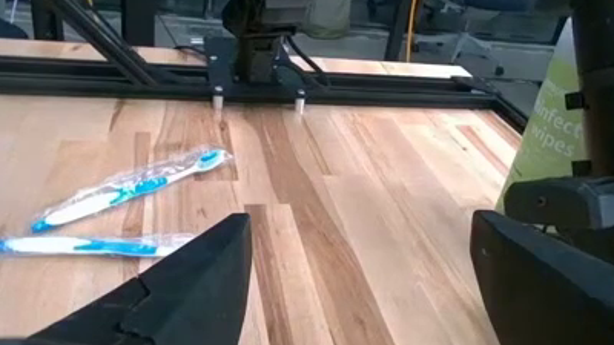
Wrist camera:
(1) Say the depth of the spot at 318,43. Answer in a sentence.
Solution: The distance between the lens and the spot at 318,43 is 3449 millimetres.
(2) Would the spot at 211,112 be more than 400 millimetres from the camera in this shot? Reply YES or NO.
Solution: YES
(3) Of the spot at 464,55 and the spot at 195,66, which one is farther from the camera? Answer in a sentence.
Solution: Between the spot at 464,55 and the spot at 195,66, the one that lies farther from the camera is the spot at 464,55.
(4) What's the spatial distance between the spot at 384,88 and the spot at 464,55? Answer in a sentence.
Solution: As the crow flies, the spot at 384,88 to the spot at 464,55 is 3120 millimetres.
